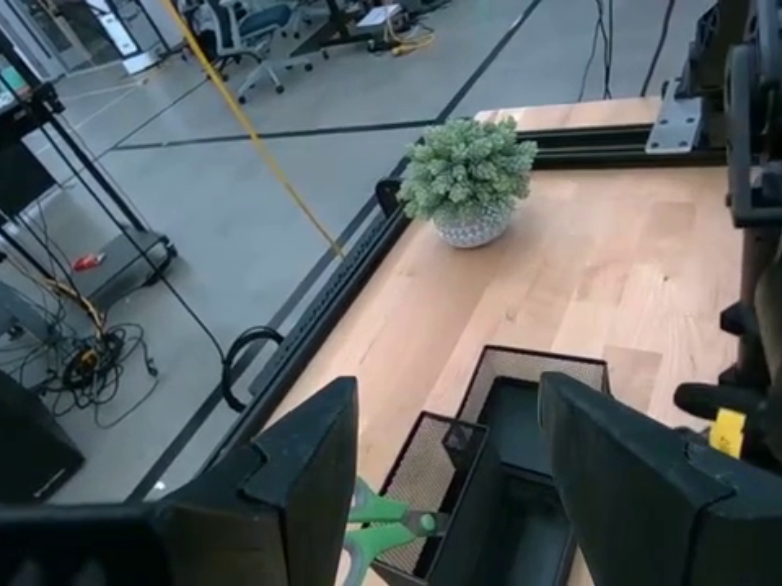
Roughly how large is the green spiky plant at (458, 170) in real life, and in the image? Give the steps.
Actual size ≈ 13.3 cm
Edges: (408, 170), (528, 170)
Apparent size = 528 - 408 = 120 px
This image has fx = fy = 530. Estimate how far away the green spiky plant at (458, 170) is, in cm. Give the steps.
Distance from the camera = focal length · actual size / apparent size = 530 · 13.3 / 120 = 58.7 cm
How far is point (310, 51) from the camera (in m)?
4.889
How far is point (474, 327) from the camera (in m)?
0.551
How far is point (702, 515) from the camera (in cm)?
5.7
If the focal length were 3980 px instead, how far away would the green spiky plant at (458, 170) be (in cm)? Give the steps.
Distance from the camera = focal length · actual size / apparent size = 3980 · 13.3 / 120 = 441.1 cm
